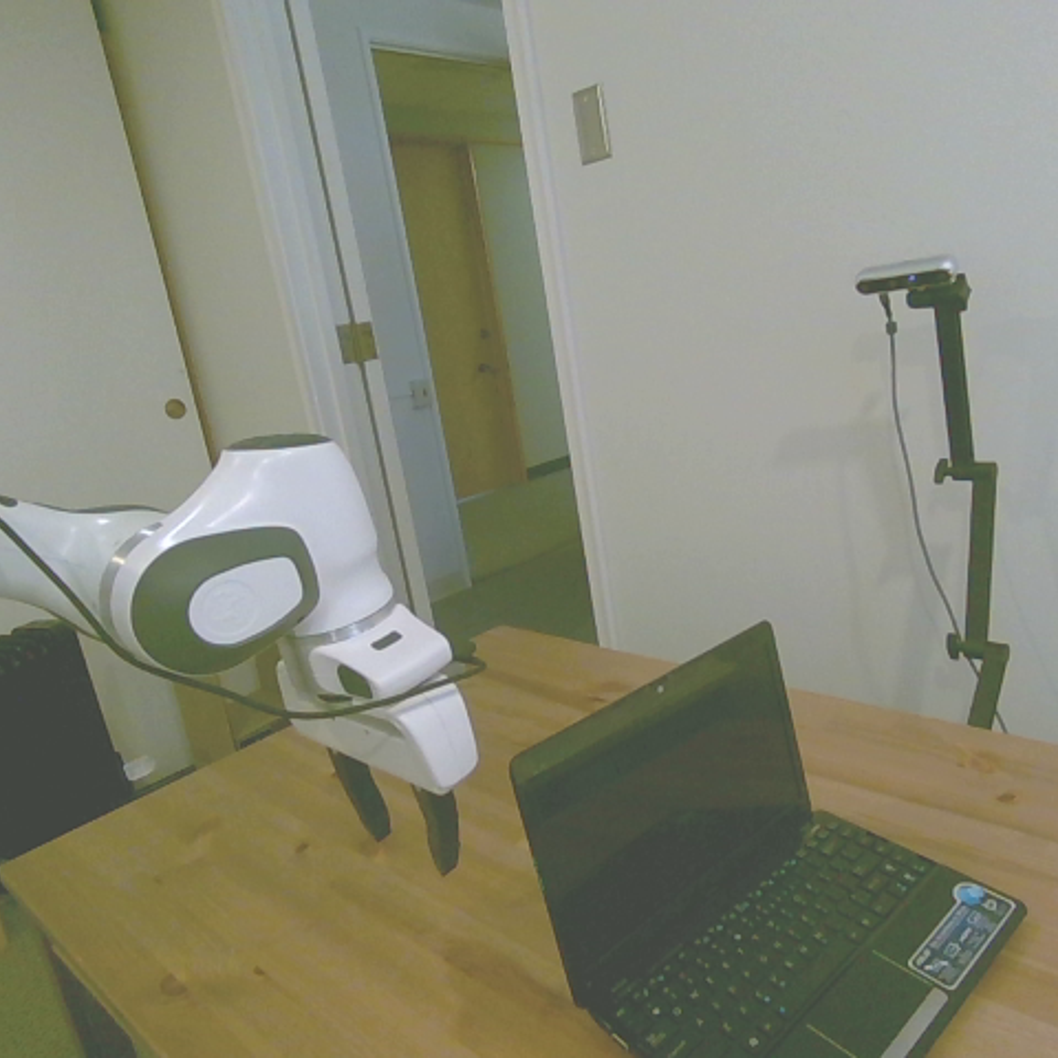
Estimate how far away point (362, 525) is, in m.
0.60
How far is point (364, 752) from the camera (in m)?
0.65
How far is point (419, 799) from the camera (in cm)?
63.9
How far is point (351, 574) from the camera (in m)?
0.59
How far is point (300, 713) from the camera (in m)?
0.70
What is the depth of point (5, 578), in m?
0.53
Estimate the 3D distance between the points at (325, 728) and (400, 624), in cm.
12.9
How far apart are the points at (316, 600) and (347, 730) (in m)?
0.14
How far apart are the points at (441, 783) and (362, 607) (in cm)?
13.3
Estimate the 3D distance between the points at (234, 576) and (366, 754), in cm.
19.7
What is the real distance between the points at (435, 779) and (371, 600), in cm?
13.1
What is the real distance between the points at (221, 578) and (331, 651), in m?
0.10
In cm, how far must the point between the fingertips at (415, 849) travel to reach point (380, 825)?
4.2
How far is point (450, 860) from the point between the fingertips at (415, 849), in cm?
4.9
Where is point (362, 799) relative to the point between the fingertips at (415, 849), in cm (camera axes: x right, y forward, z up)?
-4.4, 0.5, 4.0
